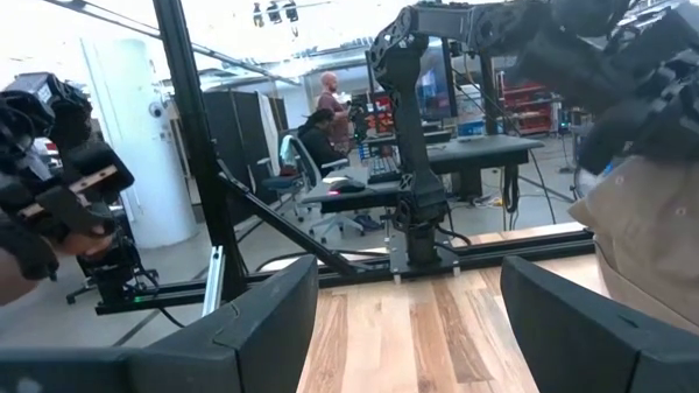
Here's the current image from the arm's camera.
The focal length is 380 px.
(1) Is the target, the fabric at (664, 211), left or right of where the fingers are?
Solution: right
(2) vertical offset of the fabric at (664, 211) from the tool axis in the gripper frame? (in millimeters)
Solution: down 78 mm
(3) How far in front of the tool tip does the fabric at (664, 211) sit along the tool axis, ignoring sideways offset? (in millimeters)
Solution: 242 mm
